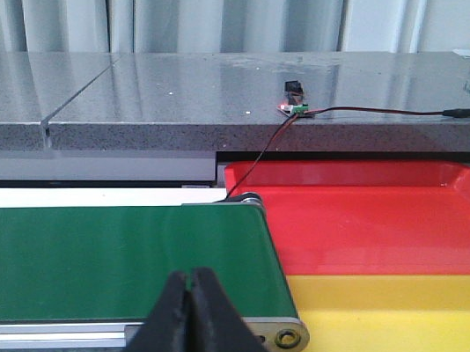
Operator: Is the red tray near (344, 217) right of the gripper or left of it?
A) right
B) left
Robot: A
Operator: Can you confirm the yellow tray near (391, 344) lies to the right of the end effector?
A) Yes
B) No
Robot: A
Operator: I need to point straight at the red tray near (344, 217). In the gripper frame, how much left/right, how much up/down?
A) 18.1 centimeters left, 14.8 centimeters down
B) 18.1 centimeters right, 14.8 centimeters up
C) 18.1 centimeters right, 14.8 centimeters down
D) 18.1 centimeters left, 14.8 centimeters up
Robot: C
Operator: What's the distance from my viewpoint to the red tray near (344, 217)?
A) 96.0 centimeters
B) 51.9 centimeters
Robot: B
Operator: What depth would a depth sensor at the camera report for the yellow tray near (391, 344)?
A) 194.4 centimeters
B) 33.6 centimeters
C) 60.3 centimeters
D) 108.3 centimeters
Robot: B
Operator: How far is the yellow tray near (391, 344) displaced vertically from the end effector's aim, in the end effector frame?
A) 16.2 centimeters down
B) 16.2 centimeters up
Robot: A
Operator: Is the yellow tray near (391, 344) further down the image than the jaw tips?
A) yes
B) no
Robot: A
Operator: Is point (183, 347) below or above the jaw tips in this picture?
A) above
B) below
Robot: B
